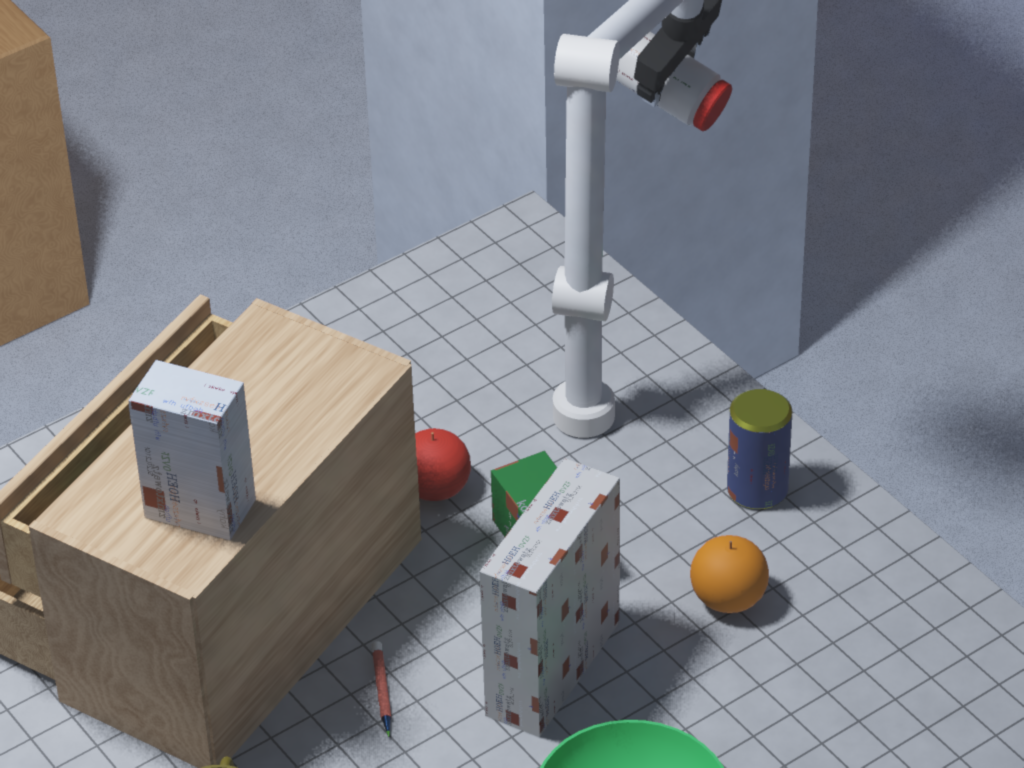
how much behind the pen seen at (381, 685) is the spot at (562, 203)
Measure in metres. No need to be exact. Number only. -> 1.1
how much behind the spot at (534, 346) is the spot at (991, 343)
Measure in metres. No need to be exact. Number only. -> 1.2
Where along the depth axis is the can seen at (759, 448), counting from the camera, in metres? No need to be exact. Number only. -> 3.4
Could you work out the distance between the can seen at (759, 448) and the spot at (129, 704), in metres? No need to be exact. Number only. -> 0.7
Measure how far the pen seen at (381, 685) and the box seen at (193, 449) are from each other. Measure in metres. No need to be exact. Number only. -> 0.4
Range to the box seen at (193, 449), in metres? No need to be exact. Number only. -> 3.0
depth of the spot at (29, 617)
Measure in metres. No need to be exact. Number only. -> 3.2
